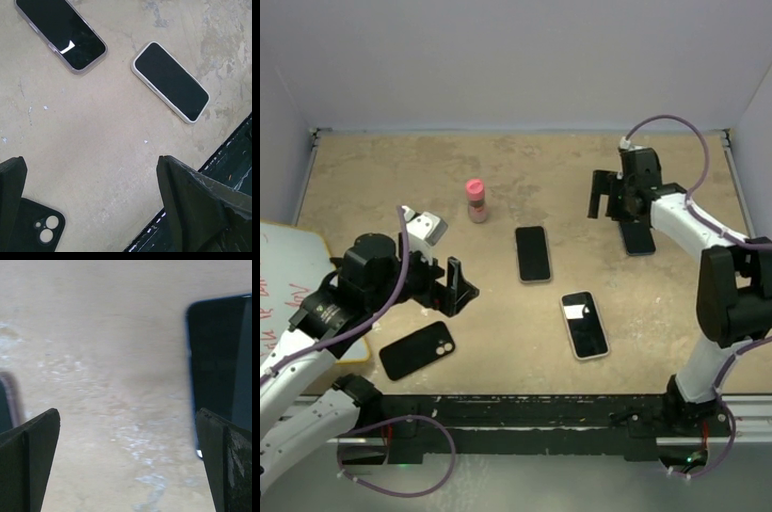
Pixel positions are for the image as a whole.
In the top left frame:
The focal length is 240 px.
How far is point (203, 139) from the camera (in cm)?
42.2
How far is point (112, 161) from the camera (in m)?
0.36
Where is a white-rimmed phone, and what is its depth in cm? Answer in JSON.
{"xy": [170, 80], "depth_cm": 41.0}
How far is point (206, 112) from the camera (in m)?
0.44
